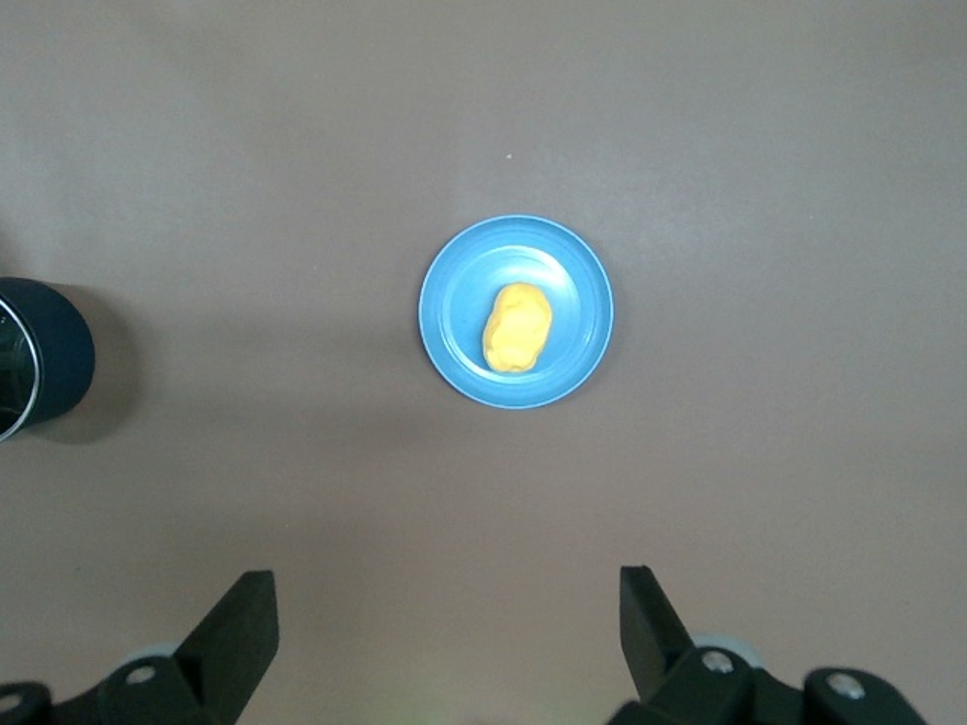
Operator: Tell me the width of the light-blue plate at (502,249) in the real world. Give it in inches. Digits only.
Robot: 7.9
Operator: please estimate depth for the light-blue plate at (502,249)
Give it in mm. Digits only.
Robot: 608
